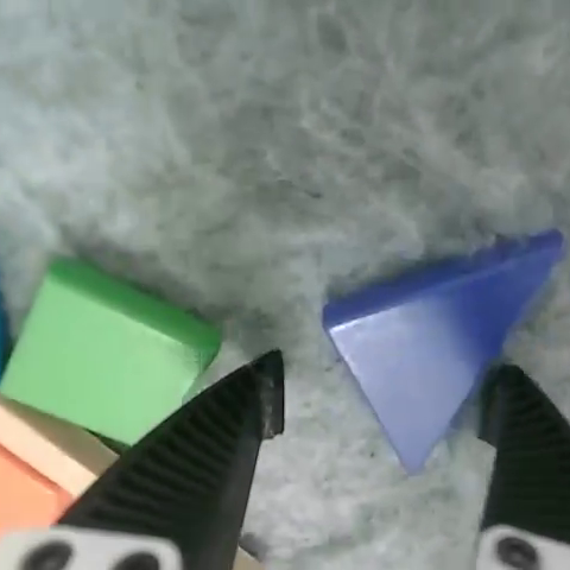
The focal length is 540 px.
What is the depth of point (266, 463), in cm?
14.0
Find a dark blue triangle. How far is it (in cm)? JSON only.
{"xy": [441, 327], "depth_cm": 10.9}
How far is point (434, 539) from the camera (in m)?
0.153
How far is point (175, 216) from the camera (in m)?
0.104
